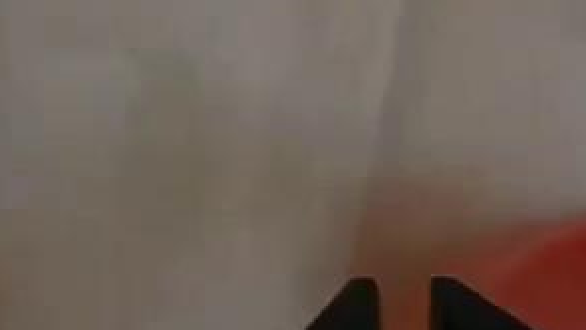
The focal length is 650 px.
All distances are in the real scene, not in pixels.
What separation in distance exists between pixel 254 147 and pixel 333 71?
40mm

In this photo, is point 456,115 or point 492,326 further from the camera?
point 456,115

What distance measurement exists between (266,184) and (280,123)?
0.074ft

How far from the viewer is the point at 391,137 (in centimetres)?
24.7

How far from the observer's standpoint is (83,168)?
22.7 cm

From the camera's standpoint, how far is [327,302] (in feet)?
0.813

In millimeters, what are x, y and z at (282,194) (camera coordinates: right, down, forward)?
(-3, 11, 241)

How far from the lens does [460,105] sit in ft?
0.825

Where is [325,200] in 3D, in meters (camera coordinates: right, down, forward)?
(0.013, 0.013, 0.244)

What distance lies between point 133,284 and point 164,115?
6.1 cm

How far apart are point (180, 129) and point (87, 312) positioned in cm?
7.2

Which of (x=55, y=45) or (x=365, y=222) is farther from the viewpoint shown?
(x=365, y=222)

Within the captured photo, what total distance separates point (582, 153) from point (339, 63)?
11.1cm

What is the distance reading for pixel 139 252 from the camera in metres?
0.233

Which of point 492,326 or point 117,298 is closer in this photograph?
point 492,326

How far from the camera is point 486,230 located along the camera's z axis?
10.17 inches

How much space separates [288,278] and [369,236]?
0.114 feet

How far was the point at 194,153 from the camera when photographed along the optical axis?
23.4 centimetres

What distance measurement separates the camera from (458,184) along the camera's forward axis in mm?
254

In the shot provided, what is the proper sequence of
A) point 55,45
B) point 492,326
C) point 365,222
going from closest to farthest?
point 492,326, point 55,45, point 365,222

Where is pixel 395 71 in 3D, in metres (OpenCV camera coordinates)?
(0.039, -0.035, 0.245)

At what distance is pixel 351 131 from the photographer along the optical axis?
0.801 ft

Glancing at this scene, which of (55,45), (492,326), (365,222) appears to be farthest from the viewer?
(365,222)
